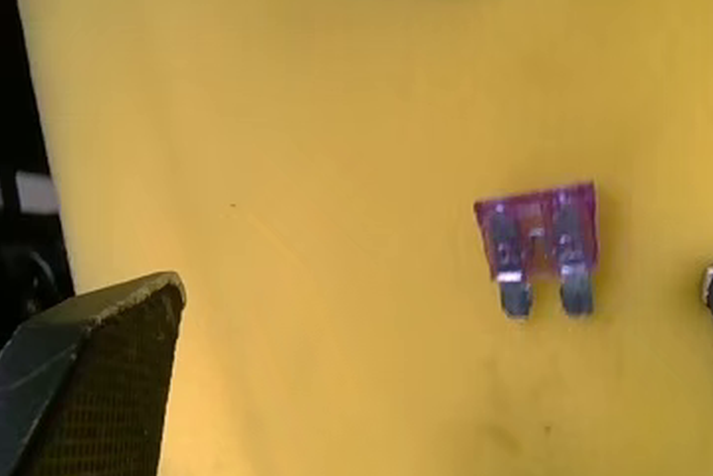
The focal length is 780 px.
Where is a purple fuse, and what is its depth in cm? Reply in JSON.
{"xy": [539, 235], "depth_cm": 11.0}
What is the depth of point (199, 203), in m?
0.170
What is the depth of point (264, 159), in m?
0.154
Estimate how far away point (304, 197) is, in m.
0.145
